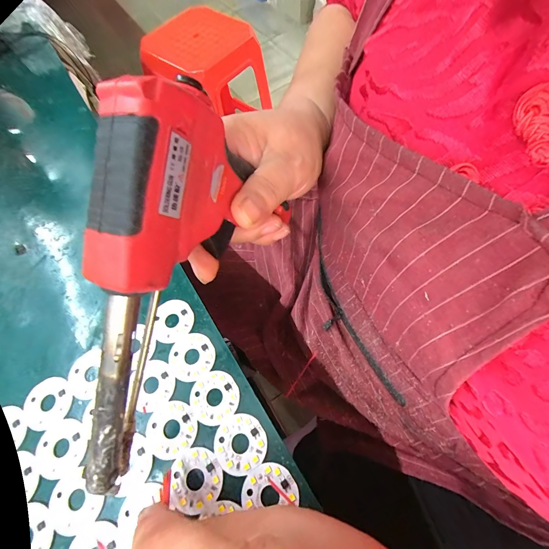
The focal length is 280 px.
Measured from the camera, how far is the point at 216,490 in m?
0.156

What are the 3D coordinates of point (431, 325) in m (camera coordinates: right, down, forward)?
(0.080, 0.026, 0.139)

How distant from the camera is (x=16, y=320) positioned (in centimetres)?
20.9

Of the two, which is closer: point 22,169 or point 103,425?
point 103,425

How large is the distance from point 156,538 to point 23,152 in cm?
35.8

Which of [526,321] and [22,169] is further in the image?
[22,169]

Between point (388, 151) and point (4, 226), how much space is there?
0.319 metres

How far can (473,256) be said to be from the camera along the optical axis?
0.400 feet

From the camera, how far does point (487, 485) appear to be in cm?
19.9

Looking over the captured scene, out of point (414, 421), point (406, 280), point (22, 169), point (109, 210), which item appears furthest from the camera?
point (22, 169)

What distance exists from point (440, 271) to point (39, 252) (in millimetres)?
296

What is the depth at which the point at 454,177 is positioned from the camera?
12.4 cm

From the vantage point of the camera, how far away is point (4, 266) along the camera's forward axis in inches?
8.99

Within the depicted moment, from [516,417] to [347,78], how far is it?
216mm

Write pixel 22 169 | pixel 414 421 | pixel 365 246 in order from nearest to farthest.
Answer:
1. pixel 365 246
2. pixel 414 421
3. pixel 22 169

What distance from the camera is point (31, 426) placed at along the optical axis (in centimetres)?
17.6

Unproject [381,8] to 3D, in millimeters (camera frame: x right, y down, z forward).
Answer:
(64, -161, 166)

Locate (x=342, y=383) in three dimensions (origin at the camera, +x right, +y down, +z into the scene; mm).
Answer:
(65, 104, 262)

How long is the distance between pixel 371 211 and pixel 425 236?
0.037m

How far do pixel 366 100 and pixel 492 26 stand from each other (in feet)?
0.209

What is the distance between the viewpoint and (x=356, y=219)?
6.88 inches

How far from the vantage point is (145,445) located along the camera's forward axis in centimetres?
16.7

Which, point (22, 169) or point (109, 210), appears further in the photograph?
point (22, 169)
